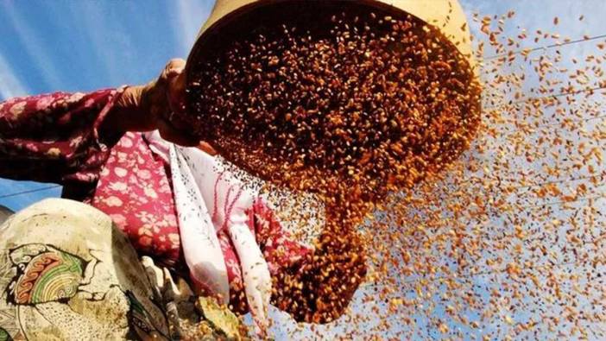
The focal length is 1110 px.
Q1. camera to the draped cloth at x=213, y=221 distance pls
Report lengths in feet.
A1. Approximately 8.7 ft.

